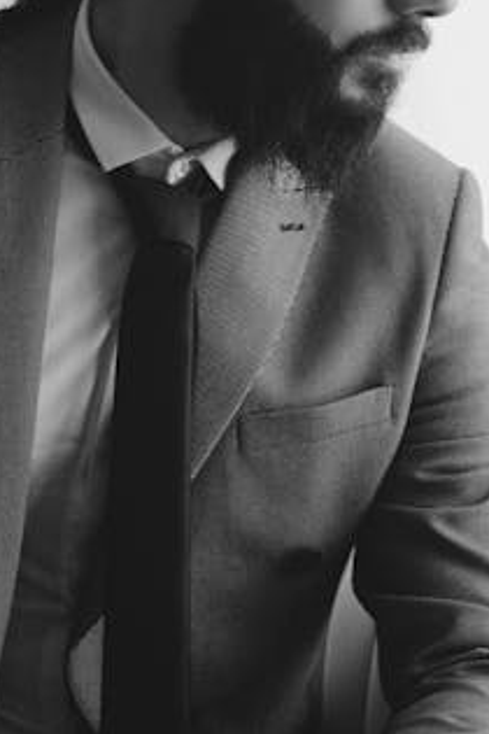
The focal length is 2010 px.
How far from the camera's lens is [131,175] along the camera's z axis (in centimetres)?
178

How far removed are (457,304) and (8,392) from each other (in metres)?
0.44

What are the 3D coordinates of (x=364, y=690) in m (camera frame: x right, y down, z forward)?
(0.12, 0.32, 1.99)

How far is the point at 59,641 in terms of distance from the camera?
173 cm

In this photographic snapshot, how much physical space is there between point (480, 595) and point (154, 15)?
1.94 ft

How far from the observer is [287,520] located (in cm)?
178

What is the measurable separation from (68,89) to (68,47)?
0.05 meters

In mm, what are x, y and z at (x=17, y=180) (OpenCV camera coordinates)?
(-195, -160, 1719)

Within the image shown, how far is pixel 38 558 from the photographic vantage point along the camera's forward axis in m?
1.73

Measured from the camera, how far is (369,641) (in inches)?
79.2

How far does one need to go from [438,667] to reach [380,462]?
0.62 feet

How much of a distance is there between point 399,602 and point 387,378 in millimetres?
200

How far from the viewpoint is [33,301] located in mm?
1698

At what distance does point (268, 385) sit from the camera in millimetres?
1771

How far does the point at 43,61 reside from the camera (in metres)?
1.79

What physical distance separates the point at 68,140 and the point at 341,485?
0.39 meters

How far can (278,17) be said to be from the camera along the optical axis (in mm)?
1726

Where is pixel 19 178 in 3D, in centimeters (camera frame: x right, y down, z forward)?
(-19, -16, 172)
